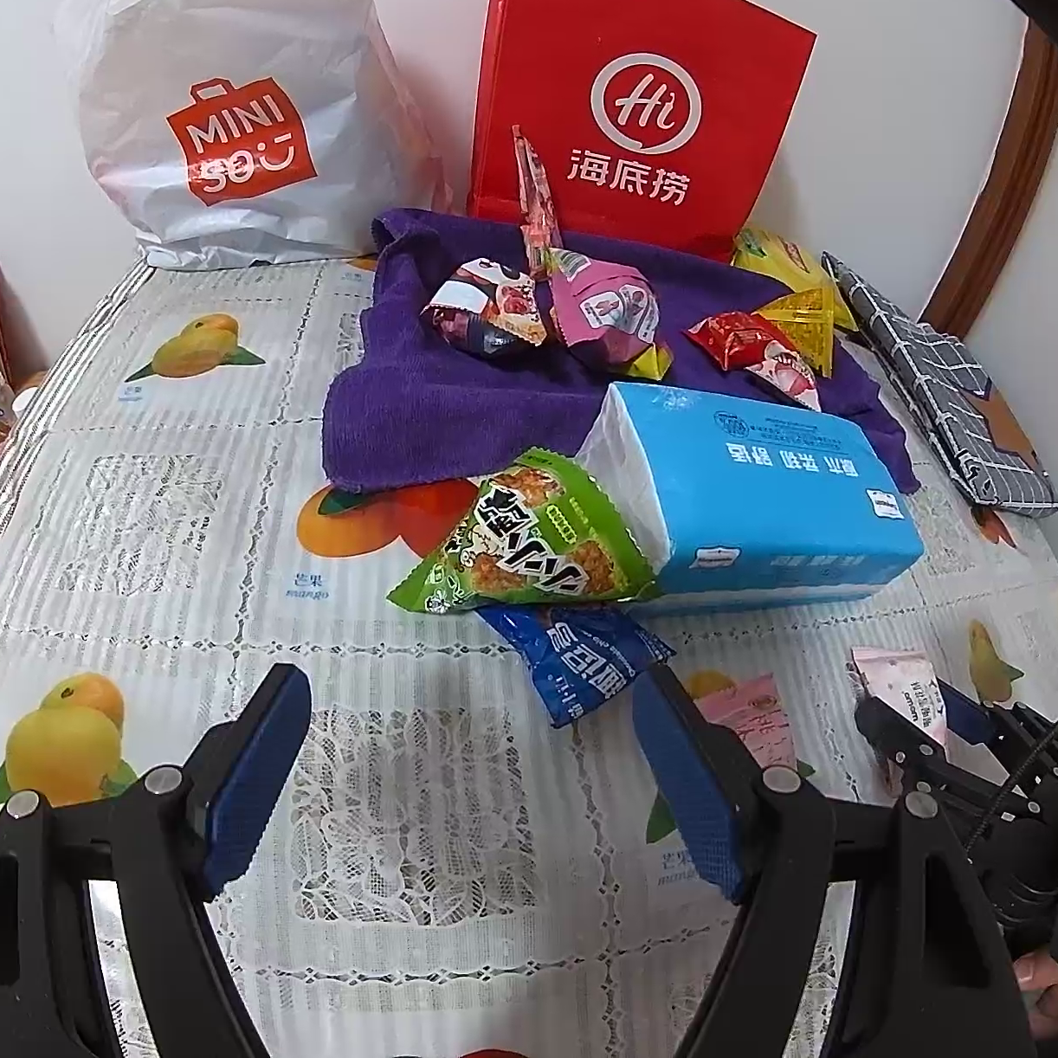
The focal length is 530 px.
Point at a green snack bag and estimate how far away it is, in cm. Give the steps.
Location: (525, 548)
Endpoints: (513, 462), (522, 604)
Apparent size = √((522 − 513)² + (604 − 462)²) = 142 px
Real size ≈ 4.8 cm
Distance = focal length × real size ÷ apparent size = 530 × 4.8 ÷ 142 = 17.9 cm
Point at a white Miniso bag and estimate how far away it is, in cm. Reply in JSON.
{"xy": [230, 106], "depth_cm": 22.8}
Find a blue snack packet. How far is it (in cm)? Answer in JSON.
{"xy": [581, 648], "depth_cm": 17.6}
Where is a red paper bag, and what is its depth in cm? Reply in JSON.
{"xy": [633, 98], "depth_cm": 26.8}
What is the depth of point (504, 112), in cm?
28.4
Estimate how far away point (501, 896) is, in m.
0.14
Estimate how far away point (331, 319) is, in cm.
30.3
